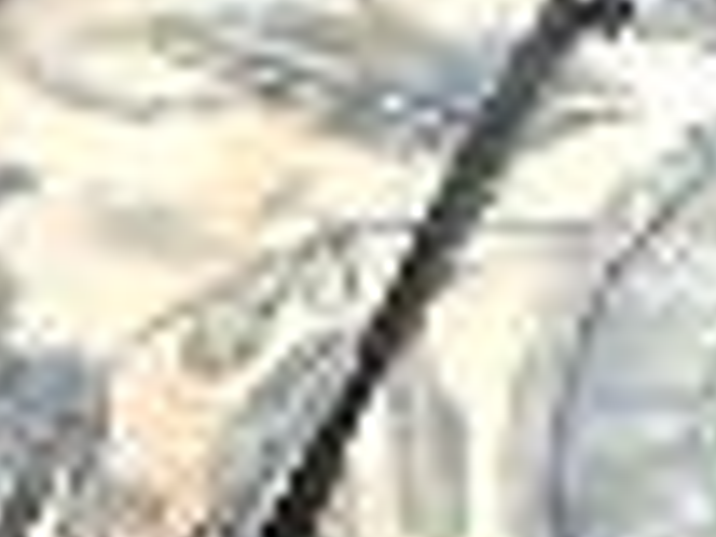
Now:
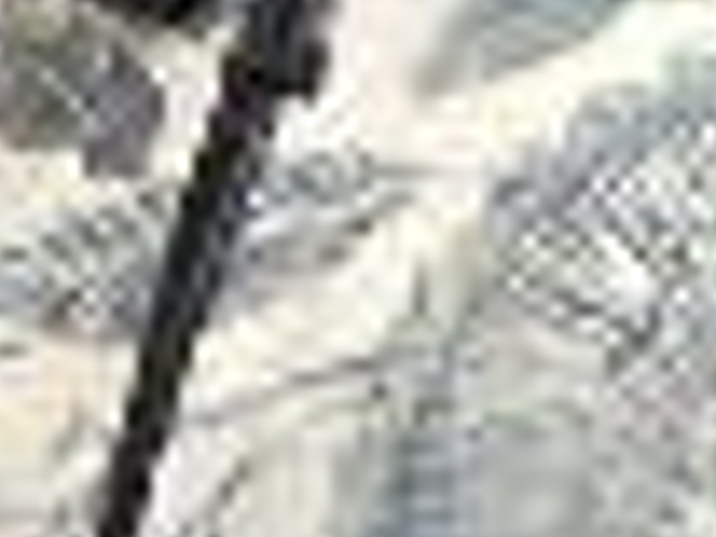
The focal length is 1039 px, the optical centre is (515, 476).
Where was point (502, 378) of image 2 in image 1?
[679, 272]
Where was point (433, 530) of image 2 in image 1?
[608, 360]
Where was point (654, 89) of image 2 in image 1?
out of view
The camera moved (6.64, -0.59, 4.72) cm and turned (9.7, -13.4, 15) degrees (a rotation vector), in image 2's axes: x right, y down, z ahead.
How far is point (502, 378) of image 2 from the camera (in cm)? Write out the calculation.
Match in image 1: (679, 272)
Lens distortion: small
With the camera's turn undone = (679, 272) rotated by (-9.7, 13.4, -15) degrees = (894, 373)
Parallax in x = 894 - 502 = 392 px
Pixels from centre = 894 - 515 = 379 px
Depth = (focal length * move right - pixels from centre * move ahead) / parallax = (1039 * 6.64 - 379 * 4.72) / 392 = (6898.96 - 1788.88) / 392 = 5110.08 / 392 = 13.0 cm
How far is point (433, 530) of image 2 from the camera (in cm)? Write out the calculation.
Match in image 1: (608, 360)
Lens distortion: small
With the camera's turn undone = (608, 360) rotated by (-9.7, 13.4, -15) degrees = (847, 480)
Parallax in x = 847 - 433 = 414 px
Pixels from centre = 847 - 515 = 332 px
Depth = (focal length * move right - pixels from centre * move ahead) / parallax = (1039 * 6.64 - 332 * 4.72) / 414 = (6898.96 - 1567.04) / 414 = 5331.92 / 414 = 12.9 cm
